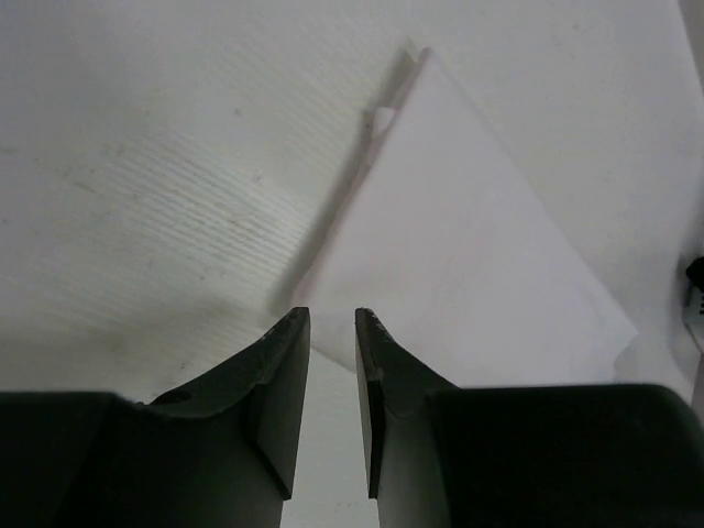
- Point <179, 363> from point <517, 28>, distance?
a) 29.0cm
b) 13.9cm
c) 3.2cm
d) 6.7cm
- a
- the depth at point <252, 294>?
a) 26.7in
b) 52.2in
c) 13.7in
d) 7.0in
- d
